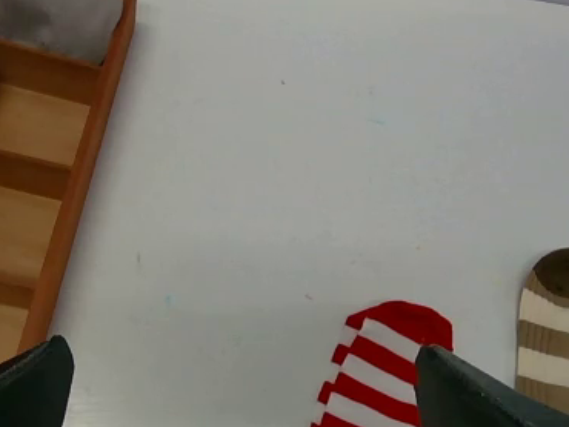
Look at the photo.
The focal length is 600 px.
Would the brown-and-tan sock located at x=563, y=315 be in the half of this photo touching the neighbouring image if the neighbour went on the left?
=> no
To slide the brown-and-tan sock located at x=563, y=315 to the horizontal centre of the photo, which way should it move, left or right?
=> left
